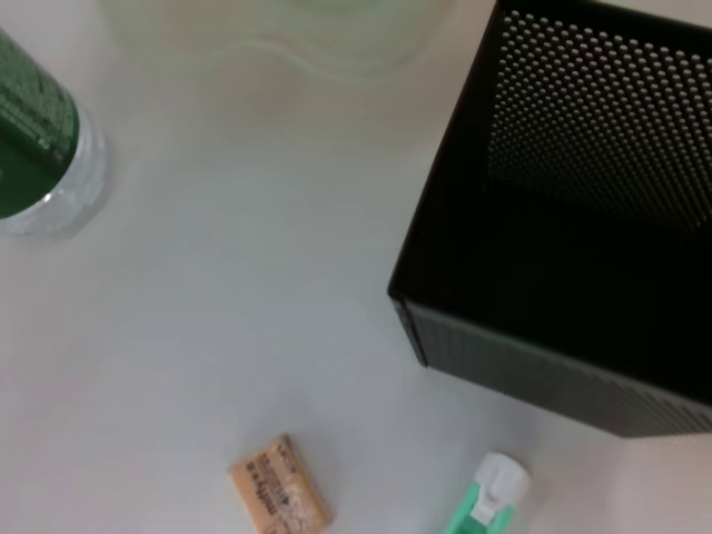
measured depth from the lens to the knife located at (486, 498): 8.1 inches
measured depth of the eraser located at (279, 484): 8.4 inches
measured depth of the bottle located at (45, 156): 8.8 inches
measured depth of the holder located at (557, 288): 9.0 inches
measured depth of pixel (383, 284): 9.4 inches
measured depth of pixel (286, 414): 9.1 inches
